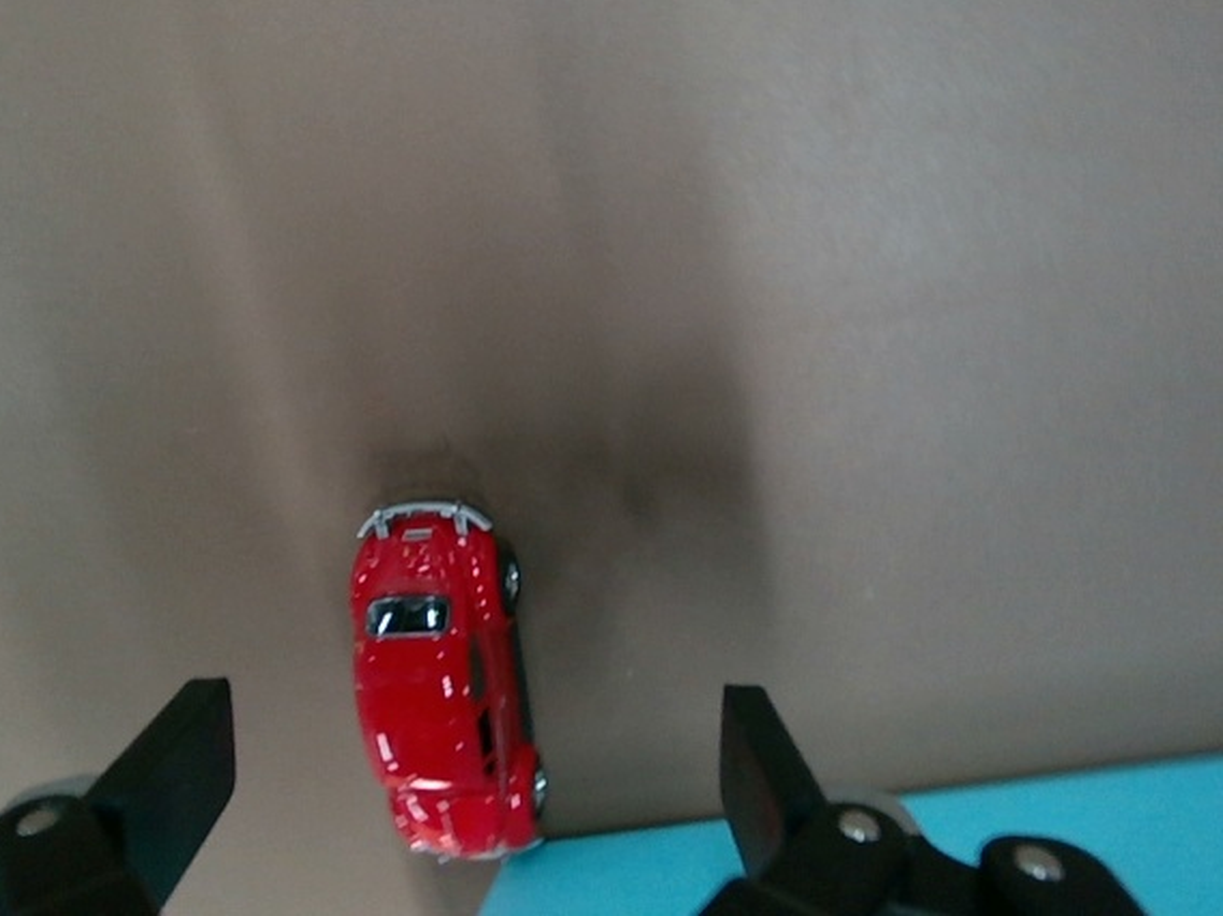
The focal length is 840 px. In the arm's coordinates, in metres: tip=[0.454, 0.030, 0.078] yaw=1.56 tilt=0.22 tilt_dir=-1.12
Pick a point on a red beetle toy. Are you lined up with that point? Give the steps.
Red beetle toy: pixel (443, 699)
Where the gripper would land: (555, 547)
Gap right in the picture ≈ -0.025 m
Gap up in the picture ≈ -0.031 m
Picture right, in the arm's axes = (cos(yaw), sin(yaw)) = (cos(1.56), sin(1.56)) = (0.011, 1.000)
Picture up, in the arm's axes = (-sin(yaw), cos(yaw)) = (-1.000, 0.011)
Move = gap right × picture right + gap up × picture up = -0.025 × (0.011, 1.000) + (-0.031) × (-1.000, 0.011) = (0.031, -0.025) m
Target = tip + move = (0.454, 0.030) + (0.031, -0.025) = (0.485, 0.005) m
Distance to move = √(0.031² + (-0.025)²) = 0.040 m
Lined up (within 0.02 m)? 0.040 ≥ 0.02, so no
